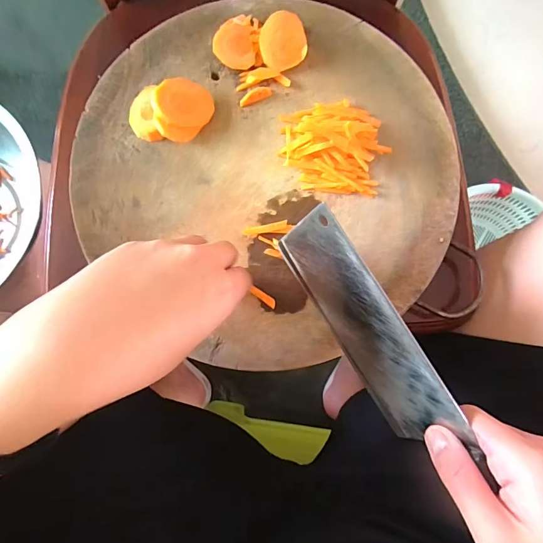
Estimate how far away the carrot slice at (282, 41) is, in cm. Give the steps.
Opposite edges: (282, 10), (282, 72)
Actual size: about 5.5 cm
Size in the image = 72 - 10 = 62 px
Focal length: about 380 px
Distance from the camera = focal length * actual size / size in the image = 380 * 5.5 / 62 = 33.7 cm
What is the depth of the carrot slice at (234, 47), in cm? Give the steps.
Opposite edges: (234, 17), (234, 70)
Actual size: about 4.8 cm
Size in the image = 70 - 17 = 53 px
Distance from the camera = focal length * actual size / size in the image = 380 * 4.8 / 53 = 34.4 cm
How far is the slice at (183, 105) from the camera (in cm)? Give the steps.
Opposite edges: (151, 102), (214, 102)
Actual size: about 5.4 cm
Size in the image = 214 - 151 = 63 px
Distance from the camera = focal length * actual size / size in the image = 380 * 5.4 / 63 = 32.6 cm
